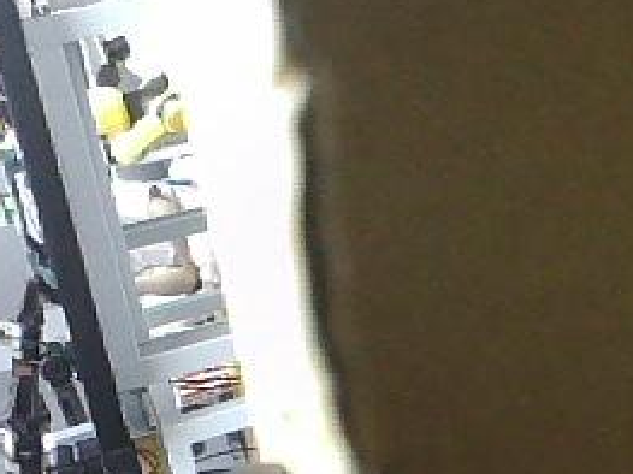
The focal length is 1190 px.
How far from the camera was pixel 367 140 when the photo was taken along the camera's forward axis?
0.320ft

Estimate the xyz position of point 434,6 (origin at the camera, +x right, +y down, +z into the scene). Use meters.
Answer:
(0.009, -0.019, 0.096)

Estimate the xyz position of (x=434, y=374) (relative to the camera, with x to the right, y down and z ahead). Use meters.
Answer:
(0.010, 0.012, 0.104)

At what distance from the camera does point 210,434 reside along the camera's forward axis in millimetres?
1984

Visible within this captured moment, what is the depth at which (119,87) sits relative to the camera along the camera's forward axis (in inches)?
138.91

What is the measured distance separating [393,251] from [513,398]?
0.018 meters

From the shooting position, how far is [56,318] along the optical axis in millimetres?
2432

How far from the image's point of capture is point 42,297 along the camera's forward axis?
2.463 metres

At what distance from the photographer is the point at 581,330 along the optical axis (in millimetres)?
105

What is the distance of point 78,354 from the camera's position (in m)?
1.874

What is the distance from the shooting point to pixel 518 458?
0.108m

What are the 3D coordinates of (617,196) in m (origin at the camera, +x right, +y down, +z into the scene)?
(0.026, -0.004, 0.102)

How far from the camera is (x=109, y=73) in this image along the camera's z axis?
3.532 m

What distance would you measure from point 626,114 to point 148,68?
350.8cm
